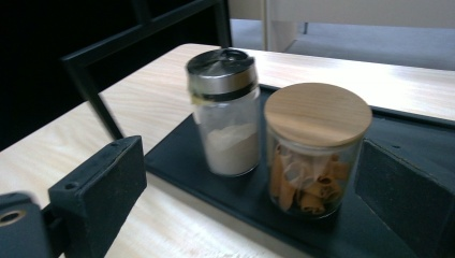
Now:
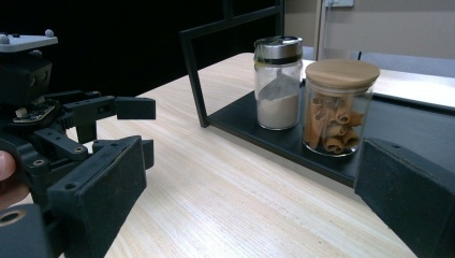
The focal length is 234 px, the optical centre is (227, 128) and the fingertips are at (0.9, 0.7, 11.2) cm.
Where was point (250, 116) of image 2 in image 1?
[196, 154]
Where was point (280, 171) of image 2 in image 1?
[246, 249]
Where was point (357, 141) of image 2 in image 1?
[341, 194]
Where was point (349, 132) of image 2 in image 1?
[331, 188]
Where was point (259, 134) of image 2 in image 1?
[211, 192]
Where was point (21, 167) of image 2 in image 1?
out of view
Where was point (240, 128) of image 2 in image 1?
[186, 180]
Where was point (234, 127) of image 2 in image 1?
[177, 177]
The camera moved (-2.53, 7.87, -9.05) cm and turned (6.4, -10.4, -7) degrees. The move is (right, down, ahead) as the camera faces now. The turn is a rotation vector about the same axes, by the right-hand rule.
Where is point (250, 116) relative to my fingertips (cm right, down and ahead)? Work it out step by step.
Match in image 1: (196, 154)
Lens distortion: small
Without the rotation = (196, 154) rotated by (-6.4, 10.4, 7) degrees = (234, 179)
Disparity in y = 179 - 116 = 63 px
Pixels from centre = 179 - 128 = 51 px
Depth = (focal length * move down - pixels from centre * move ahead) / disparity = (234 * 7.87 - 51 * (-9.05)) / 63 = (1841.58 - (-461.55)) / 63 = 2303.13 / 63 = 36.6 cm
Right of the camera = (x - centre x) * depth / focal length = (250 - 227) * 36.6 / 234 = 3.6 cm
Down from the camera = (y - centre y) * depth / focal length = (116 - 128) * 36.6 / 234 = -1.9 cm
From the fingertips = (right, down, depth) - fingertips = (3.6, -1.9, 36.6) - (0.9, 0.7, 11.2) = (2.7, -2.6, 25.4) cm
Between the fingers? no
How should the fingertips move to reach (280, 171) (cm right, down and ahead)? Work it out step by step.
Match in image 1: (246, 249)
Lens distortion: small
Without the rotation = (246, 249) rotated by (-6.4, 10.4, 7) degrees = (274, 293)
Disparity in y = 293 - 171 = 122 px
Pixels from centre = 293 - 128 = 165 px
Depth = (focal length * move down - pixels from centre * move ahead) / disparity = (234 * 7.87 - 165 * (-9.05)) / 122 = (1841.58 - (-1493.25)) / 122 = 3334.83 / 122 = 27.3 cm
Right of the camera = (x - centre x) * depth / focal length = (280 - 227) * 27.3 / 234 = 6.2 cm
Down from the camera = (y - centre y) * depth / focal length = (171 - 128) * 27.3 / 234 = 5.0 cm
From the fingertips = (right, down, depth) - fingertips = (6.2, 5.0, 27.3) - (0.9, 0.7, 11.2) = (5.3, 4.3, 16.1) cm
Between the fingers? no
